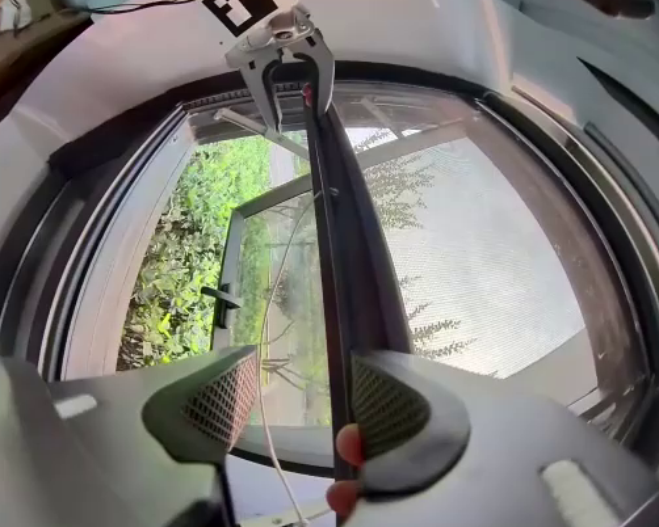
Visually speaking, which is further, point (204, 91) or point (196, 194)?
point (196, 194)

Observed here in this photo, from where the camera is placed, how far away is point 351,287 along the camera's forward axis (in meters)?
0.125

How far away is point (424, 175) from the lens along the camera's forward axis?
44.4cm

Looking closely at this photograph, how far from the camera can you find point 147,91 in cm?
25.0

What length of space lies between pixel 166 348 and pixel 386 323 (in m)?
0.534

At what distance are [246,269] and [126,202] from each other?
1.188 ft

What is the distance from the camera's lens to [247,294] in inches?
19.30

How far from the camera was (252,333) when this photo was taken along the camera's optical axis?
0.440m

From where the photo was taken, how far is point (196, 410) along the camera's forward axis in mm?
53

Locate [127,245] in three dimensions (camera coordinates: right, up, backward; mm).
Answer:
(-309, 23, -218)

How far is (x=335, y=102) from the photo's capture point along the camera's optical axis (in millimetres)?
379

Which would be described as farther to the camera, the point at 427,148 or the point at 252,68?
the point at 427,148

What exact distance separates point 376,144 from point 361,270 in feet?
1.632

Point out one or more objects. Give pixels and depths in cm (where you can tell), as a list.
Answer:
- thin white cord [263,355]
- bar [338,270]: 12.9 cm

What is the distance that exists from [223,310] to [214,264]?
10.53 inches

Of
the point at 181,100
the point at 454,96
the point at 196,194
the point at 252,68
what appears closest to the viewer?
the point at 252,68

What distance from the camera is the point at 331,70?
0.569 ft

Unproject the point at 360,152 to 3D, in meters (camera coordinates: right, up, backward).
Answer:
(0.089, 0.295, -0.496)
